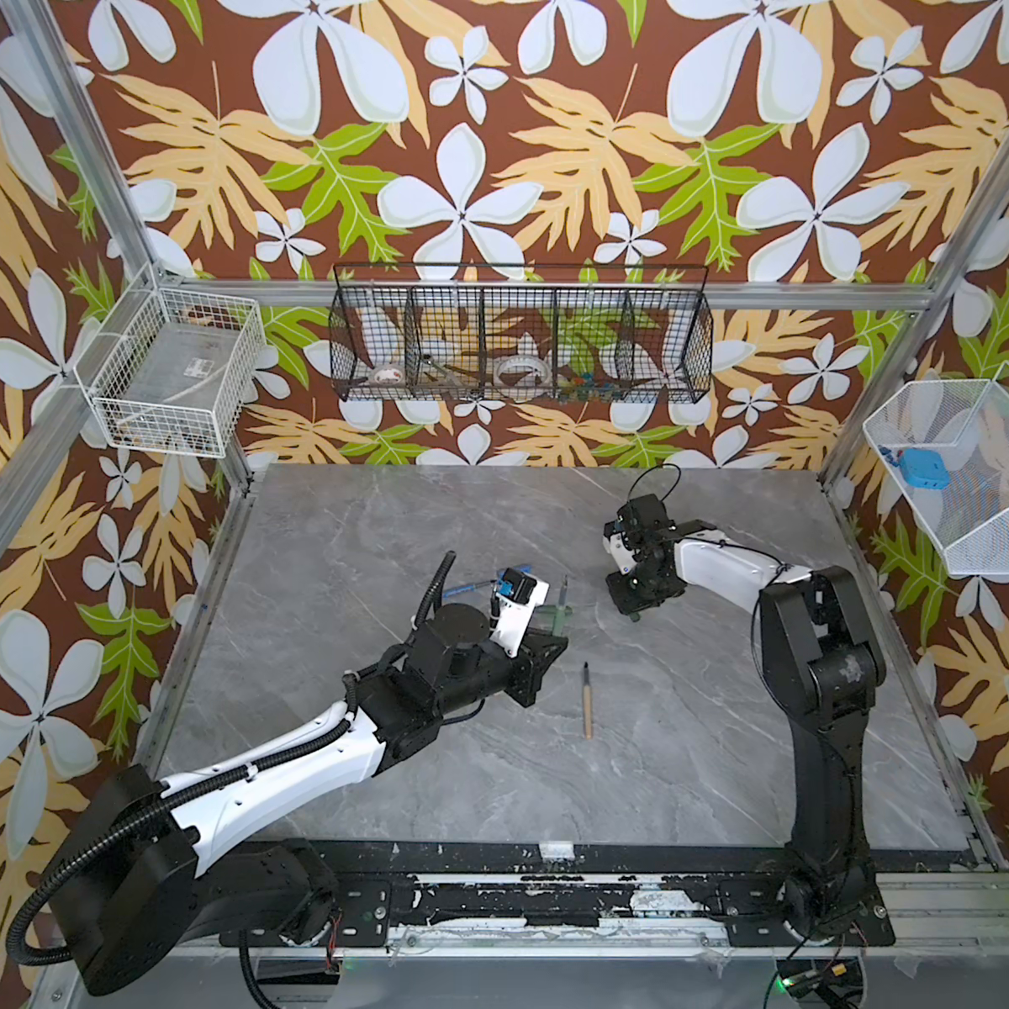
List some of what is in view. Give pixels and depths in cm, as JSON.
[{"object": "white mesh basket", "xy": [1004, 483], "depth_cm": 82.4}, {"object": "blue object in basket", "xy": [925, 468], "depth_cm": 87.2}, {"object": "black wire basket", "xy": [414, 331], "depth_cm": 98.6}, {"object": "black base rail", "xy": [398, 895], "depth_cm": 77.2}, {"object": "white wire basket", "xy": [172, 371], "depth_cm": 87.4}]
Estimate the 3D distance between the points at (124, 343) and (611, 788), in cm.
90.5
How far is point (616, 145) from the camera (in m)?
0.80
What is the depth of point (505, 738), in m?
0.90
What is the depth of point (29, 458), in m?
0.68
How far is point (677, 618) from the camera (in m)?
1.03
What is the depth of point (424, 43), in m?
0.72
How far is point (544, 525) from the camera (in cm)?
114.8
